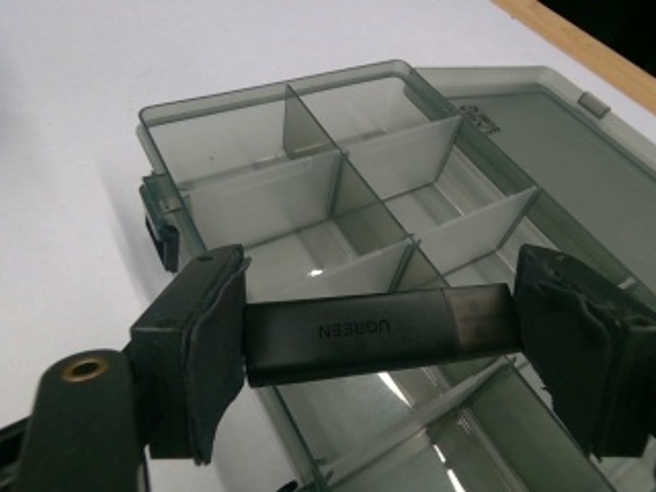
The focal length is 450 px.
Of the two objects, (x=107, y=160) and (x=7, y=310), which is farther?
(x=107, y=160)

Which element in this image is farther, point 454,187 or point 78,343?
point 454,187

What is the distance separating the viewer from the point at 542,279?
7.8cm

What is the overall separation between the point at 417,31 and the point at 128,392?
1.125 ft

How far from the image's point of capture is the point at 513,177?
183mm

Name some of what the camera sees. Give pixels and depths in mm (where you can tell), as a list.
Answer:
- dark adapter stick (376, 333): 85 mm
- open organizer box (525, 154)

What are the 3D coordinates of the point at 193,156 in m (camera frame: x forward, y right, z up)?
(0.197, -0.058, 0.039)

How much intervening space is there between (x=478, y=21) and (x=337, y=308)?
14.02 inches

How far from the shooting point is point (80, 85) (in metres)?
0.244

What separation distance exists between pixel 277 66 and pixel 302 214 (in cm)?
13.3

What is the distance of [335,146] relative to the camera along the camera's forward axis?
0.176 meters

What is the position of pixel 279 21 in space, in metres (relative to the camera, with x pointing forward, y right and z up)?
(0.314, -0.034, 0.158)

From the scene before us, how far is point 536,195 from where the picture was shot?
0.572 ft

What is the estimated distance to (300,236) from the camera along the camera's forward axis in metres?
0.199

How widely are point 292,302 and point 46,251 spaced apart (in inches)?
5.49

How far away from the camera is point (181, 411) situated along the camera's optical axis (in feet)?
0.201

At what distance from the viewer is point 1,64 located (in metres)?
0.246

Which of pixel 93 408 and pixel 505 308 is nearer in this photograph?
pixel 93 408
